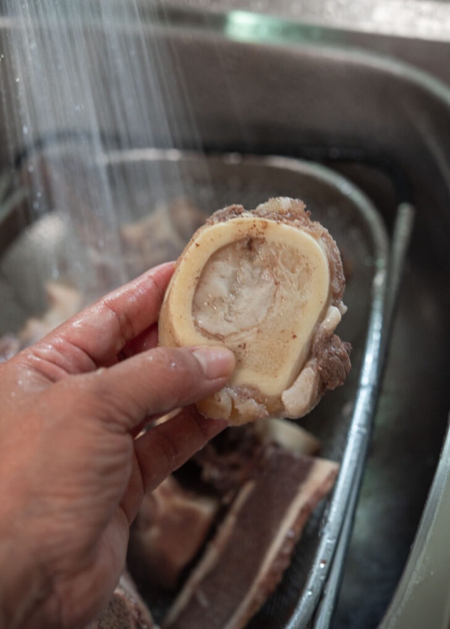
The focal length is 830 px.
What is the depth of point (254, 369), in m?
0.317
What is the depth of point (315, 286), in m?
0.314
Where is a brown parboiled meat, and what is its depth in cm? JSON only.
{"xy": [263, 308], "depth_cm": 32.0}
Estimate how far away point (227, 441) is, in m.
0.434
